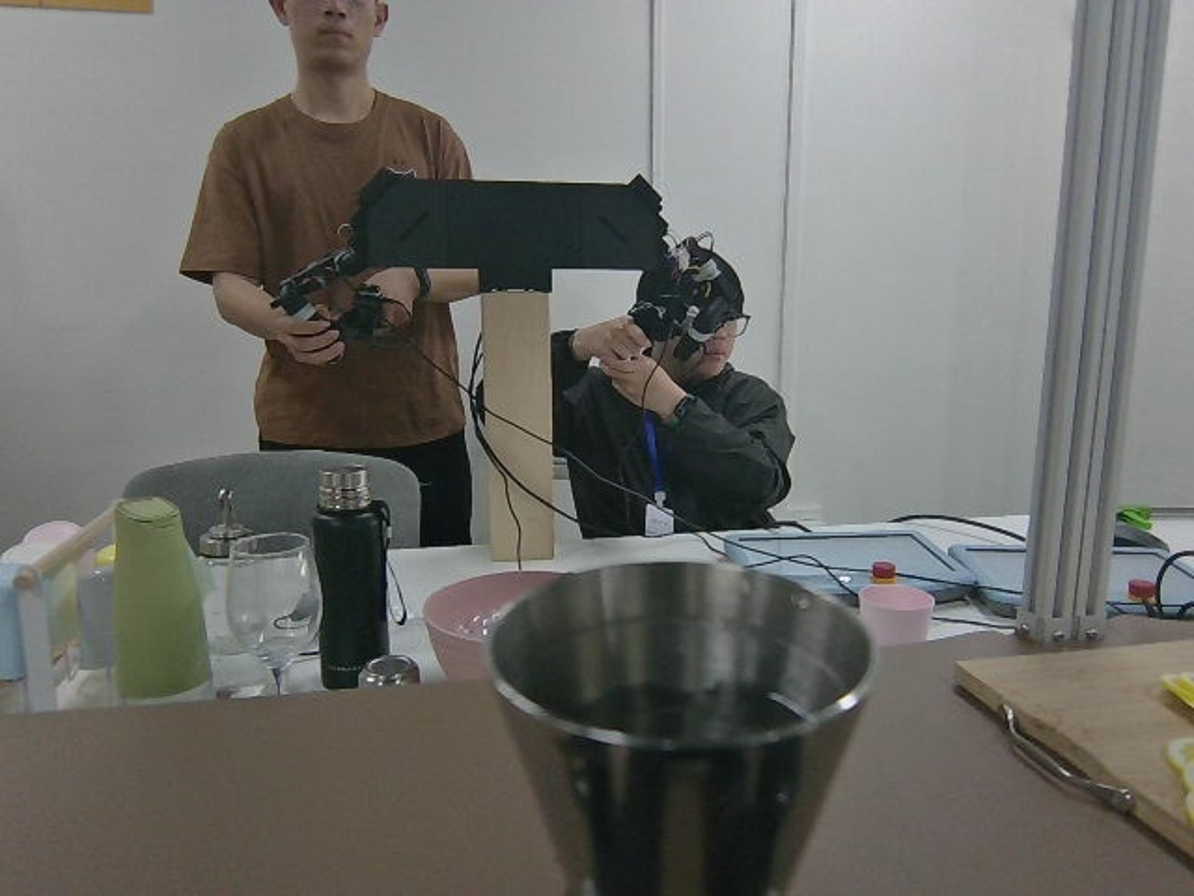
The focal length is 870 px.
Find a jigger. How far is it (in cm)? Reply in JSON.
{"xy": [681, 699], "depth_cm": 15.7}
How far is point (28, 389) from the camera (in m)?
2.271
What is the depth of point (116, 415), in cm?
233.1
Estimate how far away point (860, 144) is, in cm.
266.6
